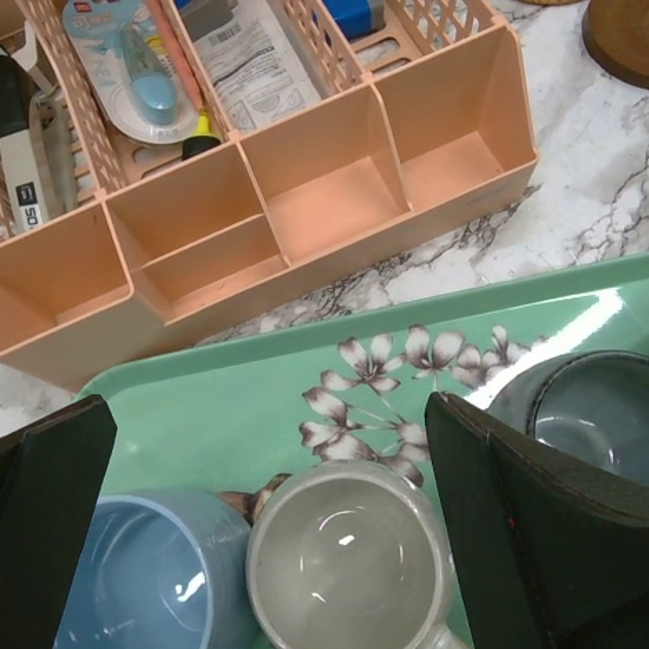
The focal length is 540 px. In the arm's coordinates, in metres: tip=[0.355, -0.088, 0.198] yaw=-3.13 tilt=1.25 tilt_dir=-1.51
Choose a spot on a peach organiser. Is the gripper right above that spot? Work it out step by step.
Peach organiser: pixel (303, 181)
Going straight down, the gripper lands at: (311, 462)
Error right in the picture ≈ -0.007 m
Error up in the picture ≈ 0.184 m
Picture right, in the arm's axes = (cos(yaw), sin(yaw)) = (cos(-3.13), sin(-3.13)) = (-1.000, -0.012)
Picture up, in the arm's axes = (-sin(yaw), cos(yaw)) = (0.012, -1.000)
Move = error right × picture right + error up × picture up = -0.007 × (-1.000, -0.012) + 0.184 × (0.012, -1.000) = (0.009, -0.184) m
New position = tip + move = (0.355, -0.088) + (0.009, -0.184) = (0.364, -0.272) m
Distance to move = √(0.009² + (-0.184)²) = 0.184 m
Lined up (within 0.02 m)? 0.184 ≥ 0.02, so no
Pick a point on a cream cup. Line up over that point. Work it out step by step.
Cream cup: pixel (348, 561)
Going straight down, the gripper lands at: (311, 462)
Error right in the picture ≈ 0.011 m
Error up in the picture ≈ -0.042 m
Picture right, in the arm's axes = (cos(yaw), sin(yaw)) = (cos(-3.13), sin(-3.13)) = (-1.000, -0.012)
Picture up, in the arm's axes = (-sin(yaw), cos(yaw)) = (0.012, -1.000)
Move = error right × picture right + error up × picture up = 0.011 × (-1.000, -0.012) + (-0.042) × (0.012, -1.000) = (-0.012, 0.042) m
New position = tip + move = (0.355, -0.088) + (-0.012, 0.042) = (0.343, -0.046) m
Distance to move = √((-0.012)² + 0.042²) = 0.044 m
Lined up before the move (within 0.02 m)? 0.044 ≥ 0.02, so no
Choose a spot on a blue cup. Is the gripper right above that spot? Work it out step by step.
Blue cup: pixel (144, 583)
Going straight down, the gripper lands at: (311, 462)
Error right in the picture ≈ -0.107 m
Error up in the picture ≈ -0.054 m
Picture right, in the arm's axes = (cos(yaw), sin(yaw)) = (cos(-3.13), sin(-3.13)) = (-1.000, -0.012)
Picture up, in the arm's axes = (-sin(yaw), cos(yaw)) = (0.012, -1.000)
Move = error right × picture right + error up × picture up = -0.107 × (-1.000, -0.012) + (-0.054) × (0.012, -1.000) = (0.106, 0.055) m
New position = tip + move = (0.355, -0.088) + (0.106, 0.055) = (0.461, -0.033) m
Distance to move = √(0.106² + 0.055²) = 0.119 m
Lined up (within 0.02 m)? 0.119 ≥ 0.02, so no
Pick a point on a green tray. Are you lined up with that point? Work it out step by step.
Green tray: pixel (208, 417)
Going straight down, the gripper lands at: (311, 462)
Error right in the picture ≈ -0.073 m
Error up in the picture ≈ 0.041 m
Picture right, in the arm's axes = (cos(yaw), sin(yaw)) = (cos(-3.13), sin(-3.13)) = (-1.000, -0.012)
Picture up, in the arm's axes = (-sin(yaw), cos(yaw)) = (0.012, -1.000)
Move = error right × picture right + error up × picture up = -0.073 × (-1.000, -0.012) + 0.041 × (0.012, -1.000) = (0.073, -0.040) m
New position = tip + move = (0.355, -0.088) + (0.073, -0.040) = (0.428, -0.128) m
Distance to move = √(0.073² + (-0.040)²) = 0.083 m
Lined up (within 0.02 m)? 0.083 ≥ 0.02, so no
